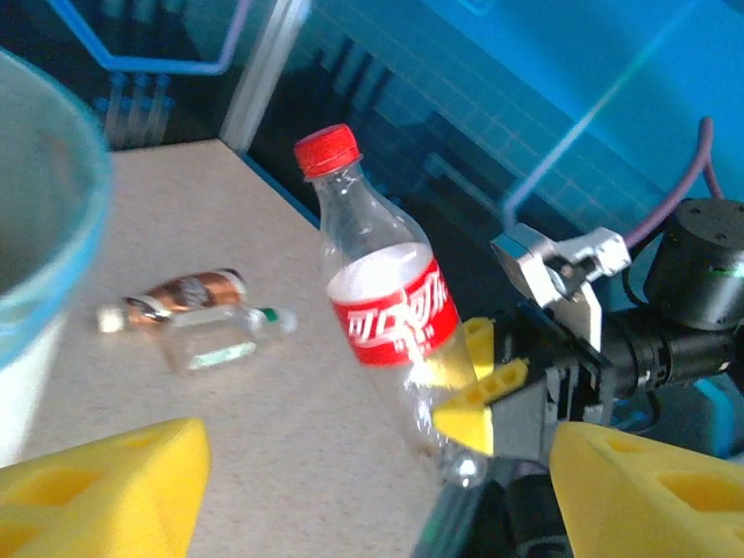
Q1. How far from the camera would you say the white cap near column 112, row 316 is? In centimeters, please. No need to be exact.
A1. Approximately 49 centimeters

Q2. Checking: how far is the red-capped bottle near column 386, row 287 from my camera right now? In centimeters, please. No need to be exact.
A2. Approximately 23 centimeters

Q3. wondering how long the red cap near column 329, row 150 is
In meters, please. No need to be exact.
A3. Approximately 0.03 meters

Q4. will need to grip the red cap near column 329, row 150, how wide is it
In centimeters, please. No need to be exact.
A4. Approximately 2 centimeters

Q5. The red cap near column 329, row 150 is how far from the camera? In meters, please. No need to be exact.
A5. Approximately 0.22 meters

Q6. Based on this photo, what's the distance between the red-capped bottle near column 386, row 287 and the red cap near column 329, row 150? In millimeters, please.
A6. Approximately 73 millimeters

